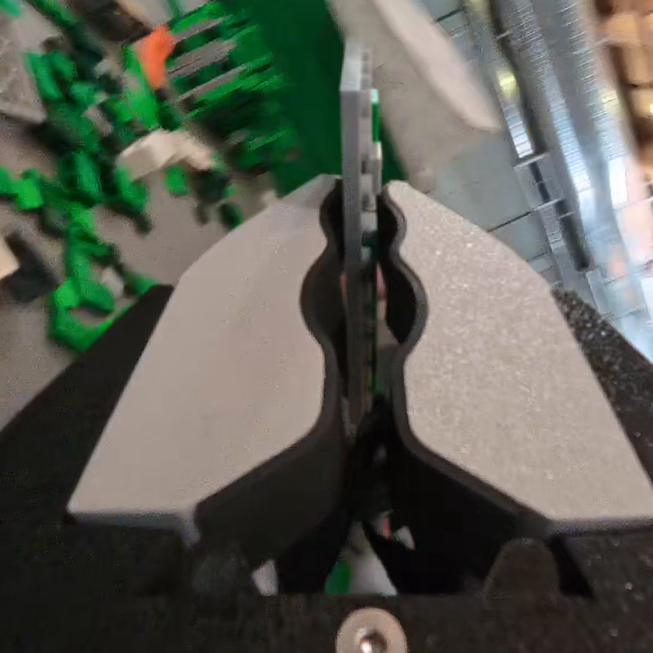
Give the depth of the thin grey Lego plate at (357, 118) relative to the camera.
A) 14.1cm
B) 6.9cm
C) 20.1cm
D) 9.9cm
D)

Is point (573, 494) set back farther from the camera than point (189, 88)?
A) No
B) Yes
A)

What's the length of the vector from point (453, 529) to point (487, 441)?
1.1cm

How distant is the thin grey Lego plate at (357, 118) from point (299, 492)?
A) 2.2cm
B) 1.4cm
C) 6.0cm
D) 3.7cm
C)

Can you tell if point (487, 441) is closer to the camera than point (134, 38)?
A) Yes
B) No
A)

